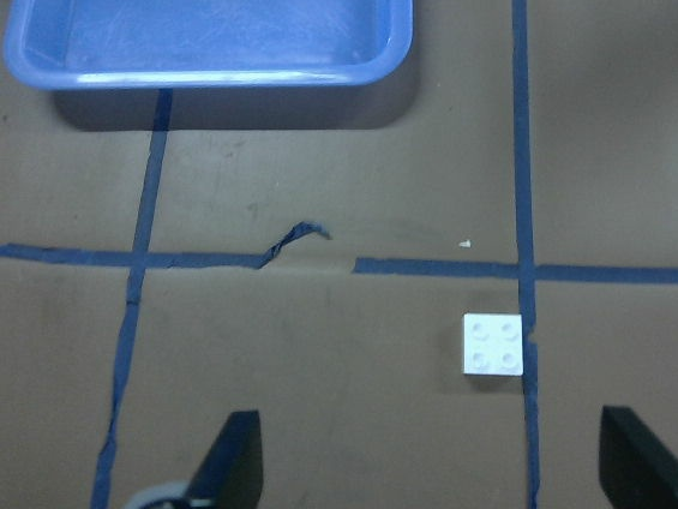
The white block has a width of 3 centimetres.
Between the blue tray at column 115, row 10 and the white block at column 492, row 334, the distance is 34 centimetres.
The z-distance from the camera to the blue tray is 40 centimetres.
